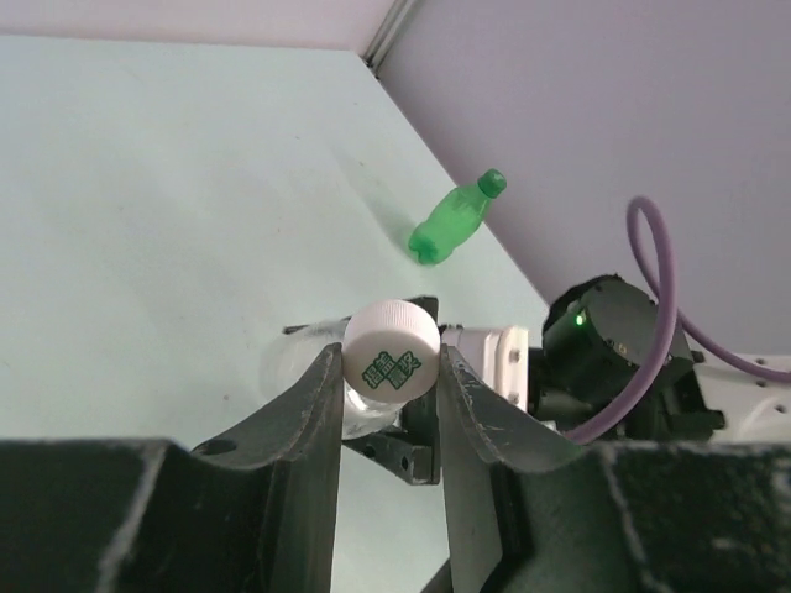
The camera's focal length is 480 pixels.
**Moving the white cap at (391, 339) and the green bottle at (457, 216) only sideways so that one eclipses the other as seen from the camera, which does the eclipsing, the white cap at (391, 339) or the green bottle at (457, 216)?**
the white cap

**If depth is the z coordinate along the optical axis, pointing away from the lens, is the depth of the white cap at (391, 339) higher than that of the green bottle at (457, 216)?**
no

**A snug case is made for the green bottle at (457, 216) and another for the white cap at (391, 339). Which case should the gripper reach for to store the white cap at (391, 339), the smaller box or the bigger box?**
the smaller box

